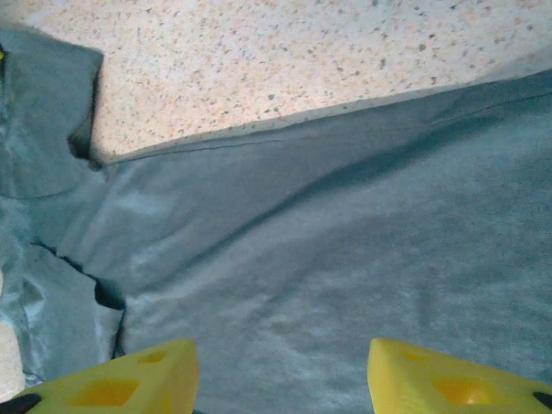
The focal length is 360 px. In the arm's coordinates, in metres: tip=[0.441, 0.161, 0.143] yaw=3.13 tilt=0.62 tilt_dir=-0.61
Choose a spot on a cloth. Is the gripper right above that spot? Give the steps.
Cloth: at (284, 247)
Spot straight below the gripper: (396, 258)
Gap right in the picture ~ -0.073 m
Gap up in the picture ~ 0.001 m
Picture right, in the arm's axes = (cos(yaw), sin(yaw)) = (cos(3.13), sin(3.13)) = (-1.000, 0.012)
Picture up, in the arm's axes = (-sin(yaw), cos(yaw)) = (-0.012, -1.000)
Move = gap right * picture right + gap up * picture up = -0.073 * (-1.000, 0.012) + 0.001 * (-0.012, -1.000) = (0.073, -0.002) m
Target = tip + move = (0.441, 0.161) + (0.073, -0.002) = (0.514, 0.159) m
Distance to move = sqrt(0.073**2 + (-0.002)**2) = 0.073 m
Lined up (within 0.02 m)? 0.073 >= 0.02, so no
